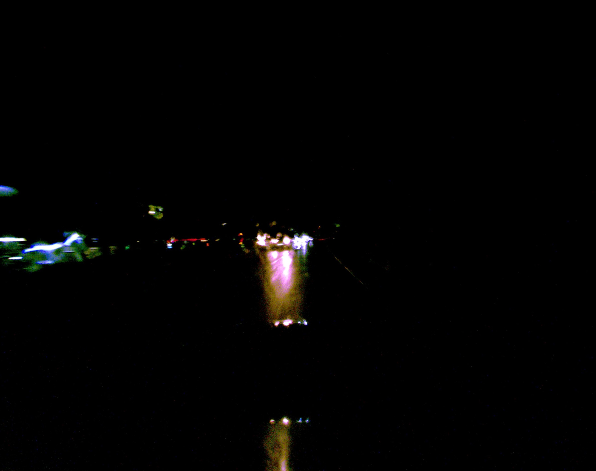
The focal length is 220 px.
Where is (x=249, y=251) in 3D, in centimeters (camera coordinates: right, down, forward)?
(-485, 160, 2066)

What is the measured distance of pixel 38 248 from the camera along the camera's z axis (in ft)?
169

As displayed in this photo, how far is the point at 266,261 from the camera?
13.0 m

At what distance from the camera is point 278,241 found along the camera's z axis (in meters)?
26.7

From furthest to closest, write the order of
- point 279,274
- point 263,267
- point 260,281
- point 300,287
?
point 263,267 > point 279,274 > point 260,281 > point 300,287

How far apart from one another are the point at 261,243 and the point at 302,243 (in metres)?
12.3

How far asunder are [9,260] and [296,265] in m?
57.6

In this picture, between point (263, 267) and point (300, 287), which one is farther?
point (263, 267)

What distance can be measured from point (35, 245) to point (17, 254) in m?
15.5

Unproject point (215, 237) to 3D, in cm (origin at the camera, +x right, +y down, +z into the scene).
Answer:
(-2757, 117, 7077)

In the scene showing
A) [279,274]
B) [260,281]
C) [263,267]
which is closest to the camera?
[260,281]

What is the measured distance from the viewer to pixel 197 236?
5977 cm

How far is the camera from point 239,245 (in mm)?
21949

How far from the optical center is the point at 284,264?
11812mm

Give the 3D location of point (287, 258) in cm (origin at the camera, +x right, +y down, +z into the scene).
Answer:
(-101, 160, 1497)

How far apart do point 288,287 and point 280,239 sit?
65.7 feet

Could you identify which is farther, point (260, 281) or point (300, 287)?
point (260, 281)

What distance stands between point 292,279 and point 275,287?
1140mm

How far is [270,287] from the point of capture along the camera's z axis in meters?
6.74

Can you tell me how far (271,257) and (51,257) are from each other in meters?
24.7

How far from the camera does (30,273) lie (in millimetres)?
27821

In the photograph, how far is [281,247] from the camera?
26.6 metres
